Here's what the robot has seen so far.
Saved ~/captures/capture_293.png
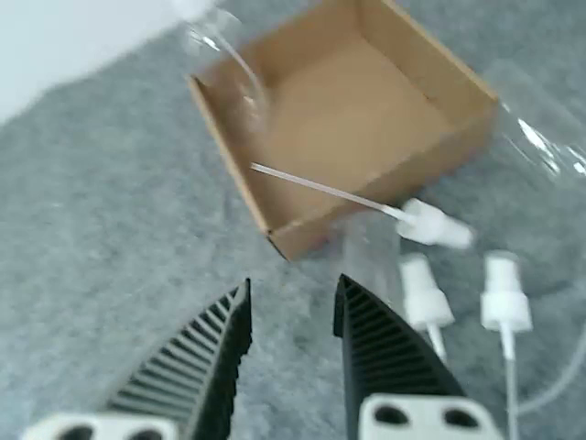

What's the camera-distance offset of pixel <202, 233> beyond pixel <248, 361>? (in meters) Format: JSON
{"answer_m": 0.051}

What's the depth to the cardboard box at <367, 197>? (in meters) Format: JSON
{"answer_m": 0.251}

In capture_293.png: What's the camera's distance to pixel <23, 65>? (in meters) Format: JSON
{"answer_m": 0.400}

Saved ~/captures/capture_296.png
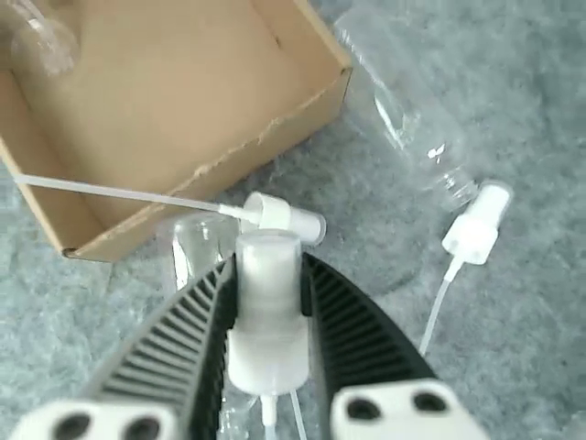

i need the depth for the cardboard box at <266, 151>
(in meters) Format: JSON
{"answer_m": 0.212}

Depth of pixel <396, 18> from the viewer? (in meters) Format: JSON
{"answer_m": 0.253}

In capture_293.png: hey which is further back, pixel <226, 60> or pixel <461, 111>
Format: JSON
{"answer": "pixel <226, 60>"}

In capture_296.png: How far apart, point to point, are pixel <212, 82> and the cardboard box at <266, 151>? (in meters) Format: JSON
{"answer_m": 0.068}

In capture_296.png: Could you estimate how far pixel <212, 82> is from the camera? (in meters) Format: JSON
{"answer_m": 0.247}

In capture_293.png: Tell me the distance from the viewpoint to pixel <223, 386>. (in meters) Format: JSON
{"answer_m": 0.095}

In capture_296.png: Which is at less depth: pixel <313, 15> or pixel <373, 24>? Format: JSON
{"answer": "pixel <313, 15>"}

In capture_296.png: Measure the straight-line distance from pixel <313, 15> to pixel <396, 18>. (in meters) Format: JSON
{"answer_m": 0.083}

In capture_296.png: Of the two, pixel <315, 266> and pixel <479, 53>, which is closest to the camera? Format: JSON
{"answer": "pixel <315, 266>"}

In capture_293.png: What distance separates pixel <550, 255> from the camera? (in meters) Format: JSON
{"answer_m": 0.236}

